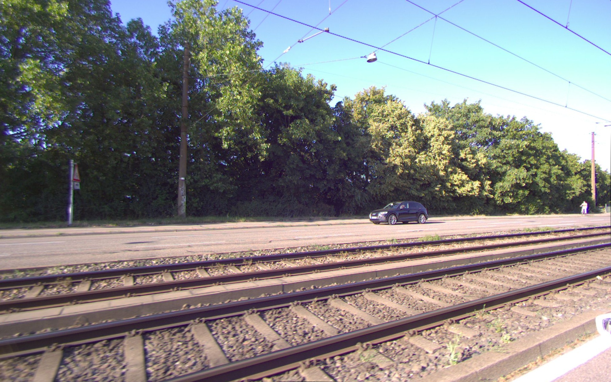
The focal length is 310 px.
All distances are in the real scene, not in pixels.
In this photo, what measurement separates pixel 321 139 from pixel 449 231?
1328 centimetres

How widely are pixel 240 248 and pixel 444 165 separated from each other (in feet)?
95.9

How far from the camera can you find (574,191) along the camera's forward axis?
136 ft

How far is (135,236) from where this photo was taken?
13.0 meters

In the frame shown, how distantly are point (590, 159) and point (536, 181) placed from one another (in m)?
20.2

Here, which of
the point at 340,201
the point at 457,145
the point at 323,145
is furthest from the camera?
the point at 457,145

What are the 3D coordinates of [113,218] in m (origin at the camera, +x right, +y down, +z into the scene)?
(-12.67, 1.59, 20.45)

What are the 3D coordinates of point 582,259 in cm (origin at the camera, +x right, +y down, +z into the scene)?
(690, 159, 787)

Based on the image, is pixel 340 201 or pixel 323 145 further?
pixel 340 201

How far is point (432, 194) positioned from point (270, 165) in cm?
1697

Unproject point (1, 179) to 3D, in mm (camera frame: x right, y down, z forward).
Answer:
(-18140, -792, 18541)

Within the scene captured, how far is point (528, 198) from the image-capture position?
38823 millimetres

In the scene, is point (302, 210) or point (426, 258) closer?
point (426, 258)

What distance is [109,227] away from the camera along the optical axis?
16280 millimetres

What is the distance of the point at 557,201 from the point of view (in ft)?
139

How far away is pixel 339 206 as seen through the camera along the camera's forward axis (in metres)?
30.7

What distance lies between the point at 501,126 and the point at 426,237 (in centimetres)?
3819

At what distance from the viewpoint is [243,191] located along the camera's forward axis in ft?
86.9

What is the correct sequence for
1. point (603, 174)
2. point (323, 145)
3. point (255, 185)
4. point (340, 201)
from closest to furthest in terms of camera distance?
1. point (323, 145)
2. point (255, 185)
3. point (340, 201)
4. point (603, 174)

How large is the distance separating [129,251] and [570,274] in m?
10.3

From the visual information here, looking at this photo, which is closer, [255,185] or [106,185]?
[106,185]

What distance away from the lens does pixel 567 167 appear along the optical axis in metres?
46.0

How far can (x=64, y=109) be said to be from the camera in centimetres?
1648
